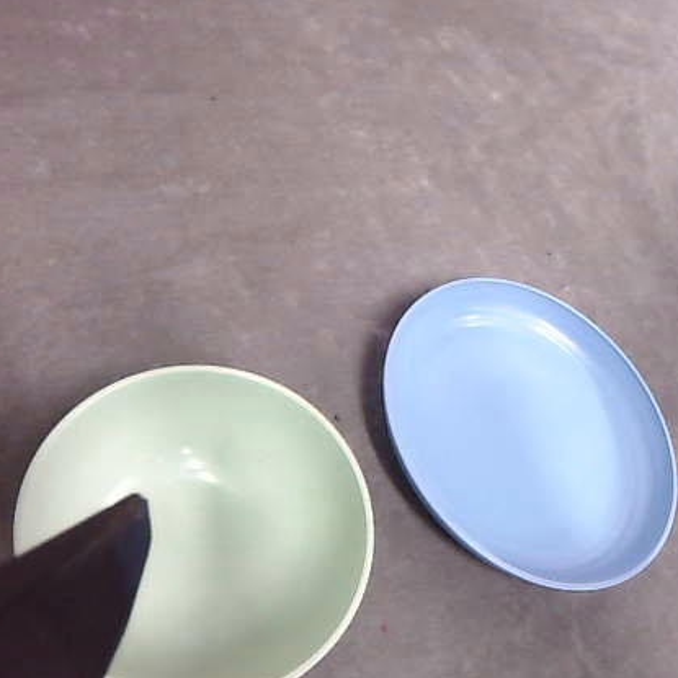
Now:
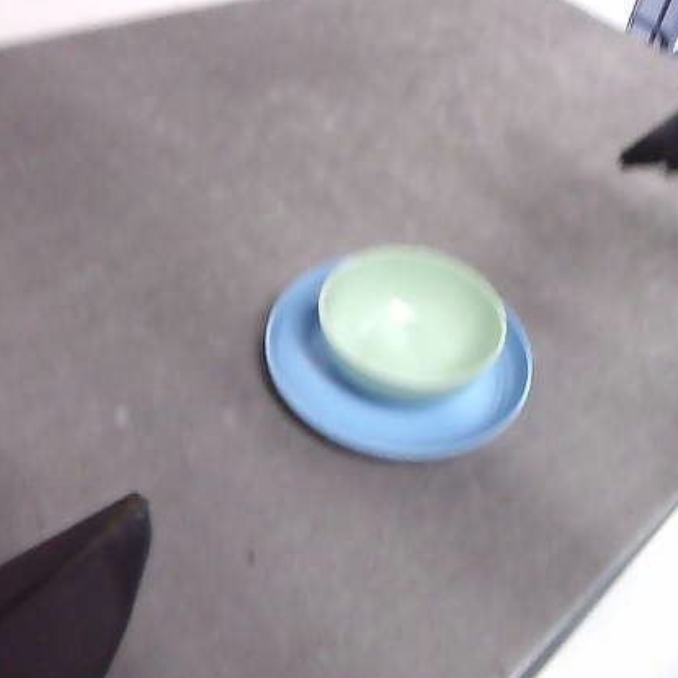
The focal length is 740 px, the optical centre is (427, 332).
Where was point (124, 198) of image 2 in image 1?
[253, 100]
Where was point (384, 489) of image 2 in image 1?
[476, 601]
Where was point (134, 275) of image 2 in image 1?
[243, 205]
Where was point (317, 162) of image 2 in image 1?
[475, 138]
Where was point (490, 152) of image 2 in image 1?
[657, 196]
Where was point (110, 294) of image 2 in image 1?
[209, 221]
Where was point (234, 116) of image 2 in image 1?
[396, 45]
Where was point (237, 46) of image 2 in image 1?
out of view
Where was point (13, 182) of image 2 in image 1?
[127, 28]
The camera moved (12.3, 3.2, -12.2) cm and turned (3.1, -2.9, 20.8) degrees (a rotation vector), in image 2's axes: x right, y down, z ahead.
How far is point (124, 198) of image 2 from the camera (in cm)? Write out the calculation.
Match in image 1: (253, 100)
Lens distortion: small
Corrected for the turn = (253, 100) rotated by (-3.1, 2.9, -20.8) degrees = (231, 213)
Parallax in x = 231 − 124 = 107 px
Pixels from centre = 231 − 427 = -196 px
Depth = (focal length × move right − pixels from centre × move ahead) / parallax = (740 × 12.3 − (-196) × (-12.2)) / 107 = (9102 − 2391.2) / 107 = 6710.8 / 107 = 62.7 cm
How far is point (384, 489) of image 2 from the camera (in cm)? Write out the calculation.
Match in image 1: (476, 601)
Lens distortion: small
Corrected for the turn = (476, 601) rotated by (-3.1, 2.9, -20.8) degrees = (617, 606)
Parallax in x = 617 − 384 = 233 px
Pixels from centre = 617 − 427 = 190 px
Depth = (focal length × move right − pixels from centre × move ahead) / parallax = (740 × 12.3 − 190 × (-12.2)) / 233 = (9102 − (-2318)) / 233 = 11420 / 233 = 49.0 cm
